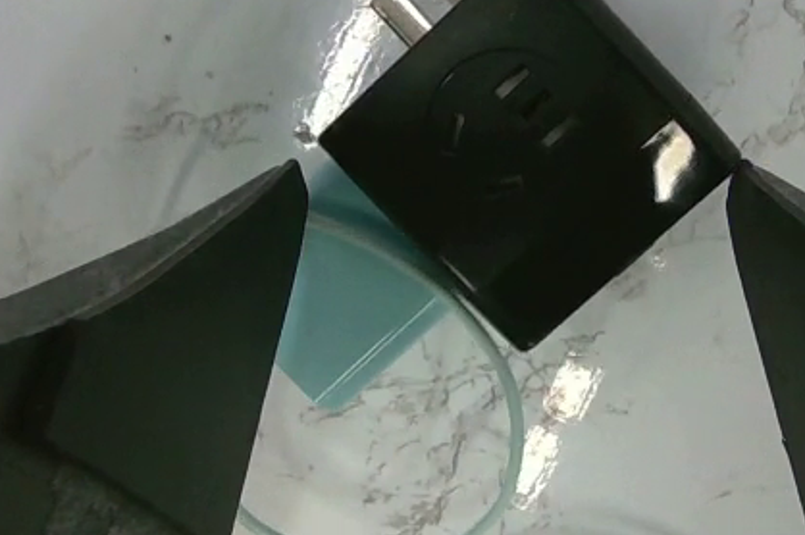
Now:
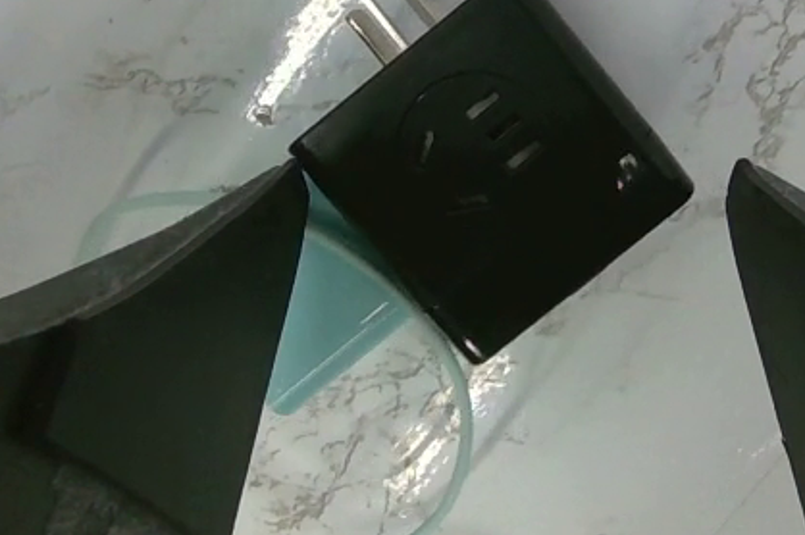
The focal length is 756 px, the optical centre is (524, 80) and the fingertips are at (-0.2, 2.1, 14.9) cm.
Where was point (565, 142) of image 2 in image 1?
[599, 115]
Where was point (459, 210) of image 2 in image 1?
[494, 194]
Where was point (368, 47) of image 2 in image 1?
[395, 33]
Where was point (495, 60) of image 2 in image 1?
[521, 34]
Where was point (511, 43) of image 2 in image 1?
[535, 14]
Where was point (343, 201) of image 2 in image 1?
[377, 196]
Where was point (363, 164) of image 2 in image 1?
[392, 155]
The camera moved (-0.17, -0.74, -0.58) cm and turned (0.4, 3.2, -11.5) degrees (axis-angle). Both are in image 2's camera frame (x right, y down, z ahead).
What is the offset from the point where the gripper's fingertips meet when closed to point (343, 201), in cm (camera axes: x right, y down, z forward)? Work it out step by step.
Same point in image 1: (377, 196)
Lens distortion: small
With the camera's turn undone = (377, 196) rotated by (-0.4, -3.2, 11.5) degrees = (312, 167)
Shift in y = 167 - 201 = -34 px
Pixels from centre = 167 - 80 = 87 px
Depth = (focal length * move down - pixels from centre * move ahead) / shift = (756 * (-0.74) - 87 * (-0.58)) / (-34) = (-559.44 - (-50.46)) / (-34) = -508.98 / (-34) = 15.0 cm
Right of the camera = (x - centre x) * depth / focal length = (343 - 524) * 15.0 / 756 = -3.6 cm
Down from the camera = (y - centre y) * depth / focal length = (201 - 80) * 15.0 / 756 = 2.4 cm
Offset = (right, down, depth) - fingertips = (-3.6, 2.4, 15.0) - (-0.2, 2.1, 14.9) = (-3.4, 0.3, 0.1) cm
Between the fingers? maybe
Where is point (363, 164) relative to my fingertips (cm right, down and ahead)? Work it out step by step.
Same point in image 1: (392, 155)
Lens distortion: small
With the camera's turn undone = (392, 155) rotated by (-0.4, -3.2, 11.5) degrees = (335, 129)
Shift in y = 129 - 164 = -35 px
Pixels from centre = 129 - 80 = 49 px
Depth = (focal length * move down - pixels from centre * move ahead) / shift = (756 * (-0.74) - 49 * (-0.58)) / (-35) = (-559.44 - (-28.42)) / (-35) = -531.02 / (-35) = 15.2 cm
Right of the camera = (x - centre x) * depth / focal length = (363 - 524) * 15.2 / 756 = -3.2 cm
Down from the camera = (y - centre y) * depth / focal length = (164 - 80) * 15.2 / 756 = 1.7 cm
Offset = (right, down, depth) - fingertips = (-3.2, 1.7, 15.2) - (-0.2, 2.1, 14.9) = (-3.0, -0.4, 0.3) cm
Between the fingers? maybe
